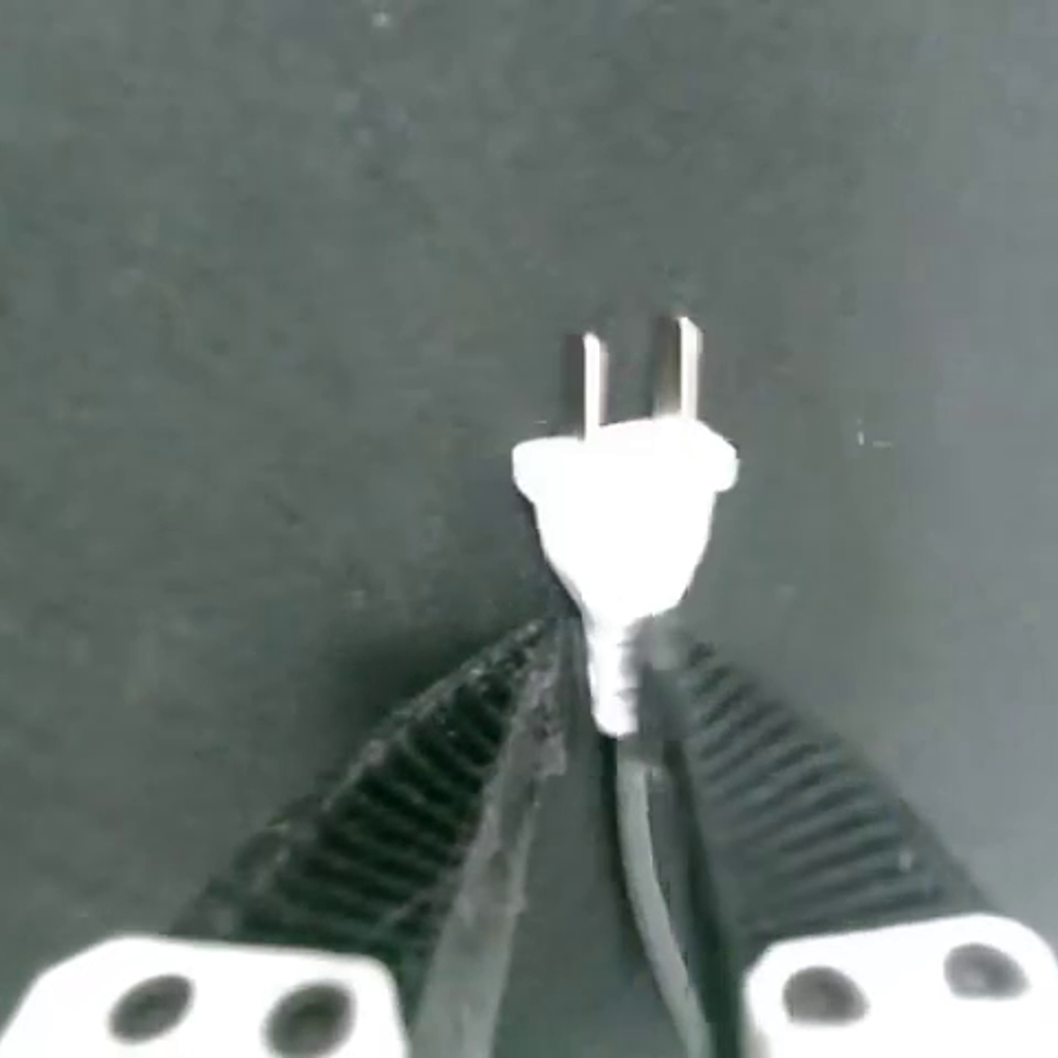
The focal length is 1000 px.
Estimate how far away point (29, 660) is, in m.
0.090
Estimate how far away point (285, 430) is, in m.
0.099
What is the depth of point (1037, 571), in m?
0.192
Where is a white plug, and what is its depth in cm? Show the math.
Pixel: (620, 494)
Edges: (545, 553), (712, 504)
Span in pixels = √((712 - 545)² + (553 - 504)²) = 174 px
Real span ≈ 2.2 cm
Depth = focal length · real span / span in pixels = 1000 · 2.2 / 174 = 12.6 cm
